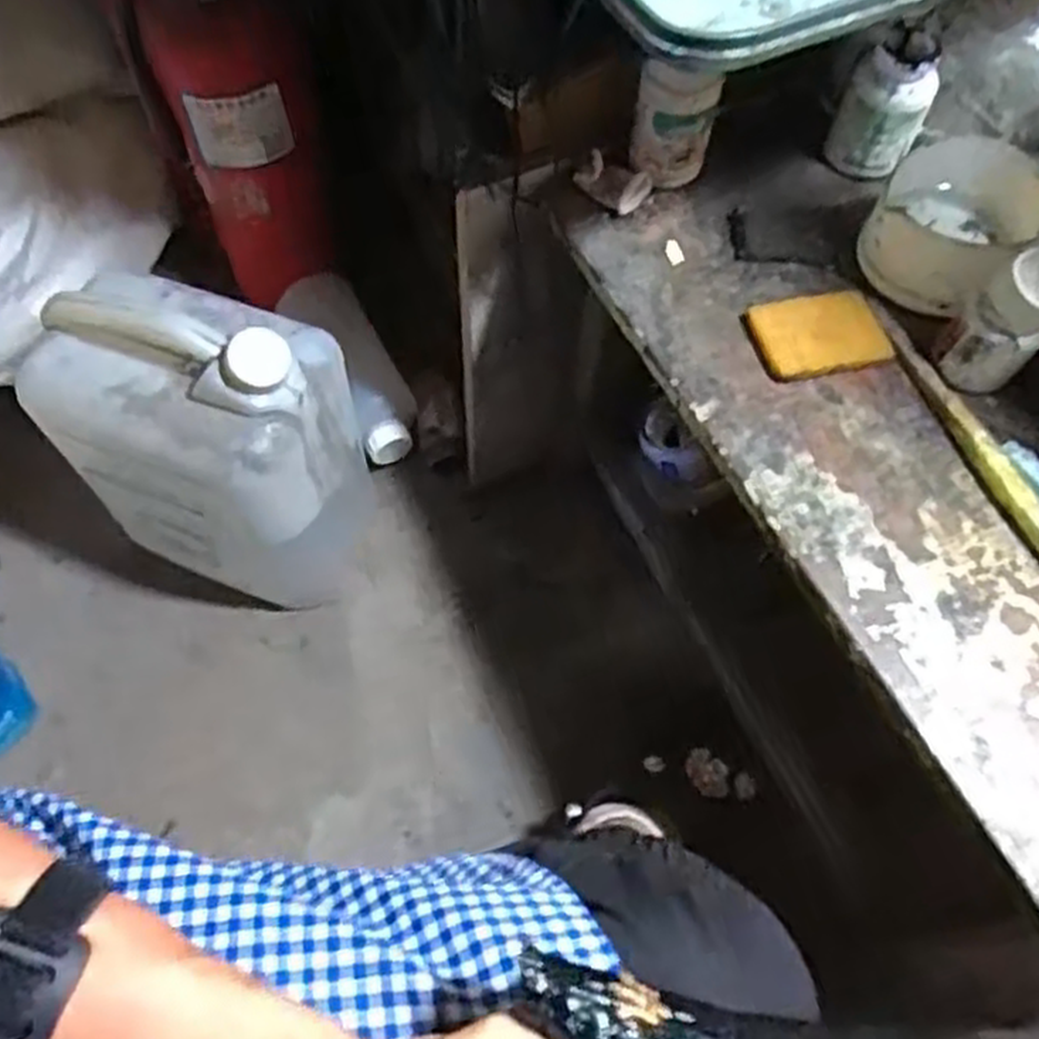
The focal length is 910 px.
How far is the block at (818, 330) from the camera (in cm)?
53.2
